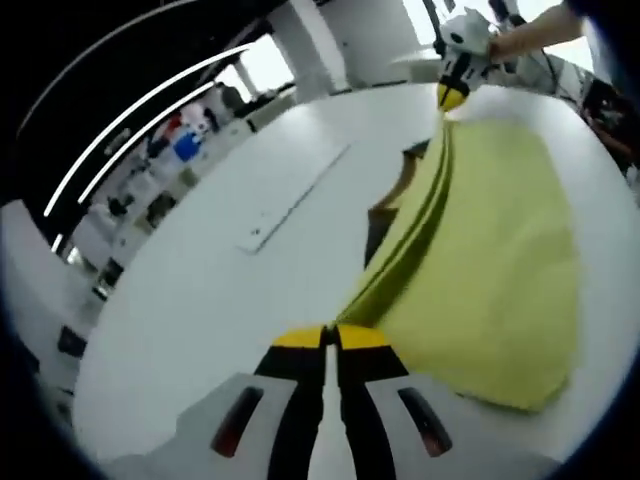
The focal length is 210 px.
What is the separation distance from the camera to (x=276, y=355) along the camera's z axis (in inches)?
3.09

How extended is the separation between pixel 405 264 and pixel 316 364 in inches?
4.25

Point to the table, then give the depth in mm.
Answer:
(220, 290), 243 mm

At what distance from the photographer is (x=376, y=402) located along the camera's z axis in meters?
0.05

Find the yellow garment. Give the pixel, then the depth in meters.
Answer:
(490, 270), 0.123 meters

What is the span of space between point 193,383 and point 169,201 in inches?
189.95

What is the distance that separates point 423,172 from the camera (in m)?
0.22

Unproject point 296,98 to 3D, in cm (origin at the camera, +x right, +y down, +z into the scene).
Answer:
(-37.7, -160.9, 211.8)

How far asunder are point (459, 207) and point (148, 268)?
0.66 meters

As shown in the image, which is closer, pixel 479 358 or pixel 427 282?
pixel 479 358

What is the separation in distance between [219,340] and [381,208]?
229 millimetres

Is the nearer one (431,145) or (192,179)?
(431,145)

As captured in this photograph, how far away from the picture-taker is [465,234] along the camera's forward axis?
0.15 metres

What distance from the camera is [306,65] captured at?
3199 millimetres

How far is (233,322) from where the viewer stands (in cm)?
20.1

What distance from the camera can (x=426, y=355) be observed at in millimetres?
108

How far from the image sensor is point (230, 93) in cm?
294.4

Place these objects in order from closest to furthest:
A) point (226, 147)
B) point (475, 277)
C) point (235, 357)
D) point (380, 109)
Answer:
point (475, 277) < point (235, 357) < point (380, 109) < point (226, 147)

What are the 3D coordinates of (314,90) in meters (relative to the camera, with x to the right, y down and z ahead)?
(-0.164, -1.692, 2.075)
